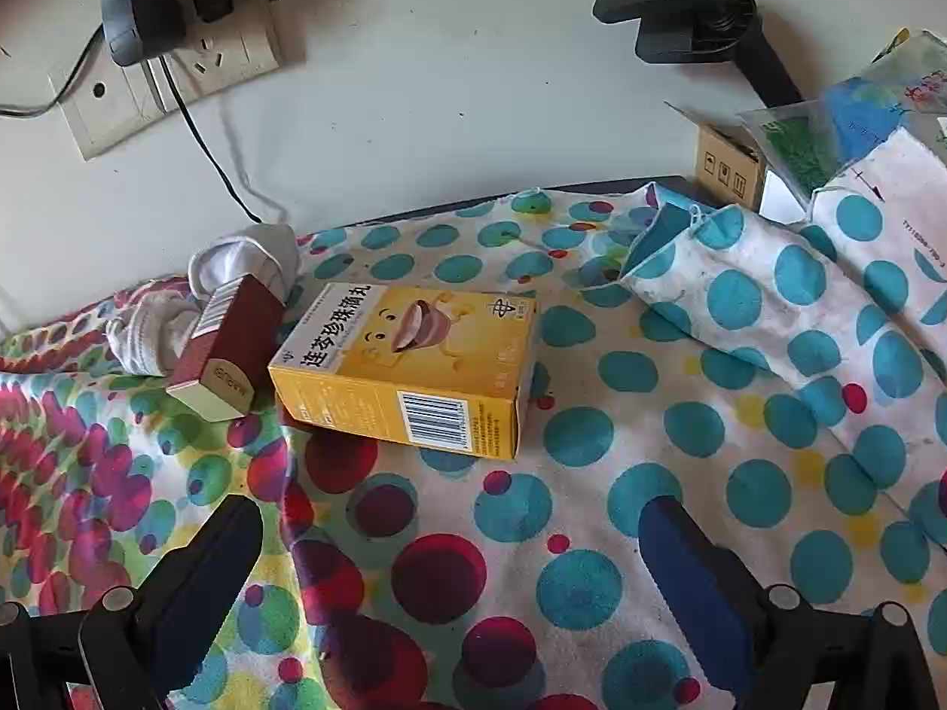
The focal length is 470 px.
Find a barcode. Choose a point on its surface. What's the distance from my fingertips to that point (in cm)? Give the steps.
Where the fingertips would meet: pixel (453, 495), depth ≈ 12.9 cm
Barcode: pixel (436, 422), depth ≈ 14.6 cm
Forward = object depth - fingertip depth = 14.6 - 12.9 = 1.7 cm
Right of the fingertips ≈ -0.5 cm
Down from the fingertips ≈ -1.9 cm
Straight-line distance = sqrt(forward^2 + right^2 + down^2) = sqrt(1.7^2 + (-0.5)^2 + (-1.9)^2) = 2.6 cm
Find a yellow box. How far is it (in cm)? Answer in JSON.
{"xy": [423, 367], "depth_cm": 14.4}
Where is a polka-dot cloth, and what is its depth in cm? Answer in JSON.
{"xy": [449, 642], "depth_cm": 11.6}
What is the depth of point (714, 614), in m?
0.068
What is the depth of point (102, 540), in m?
0.158
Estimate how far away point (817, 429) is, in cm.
13.1
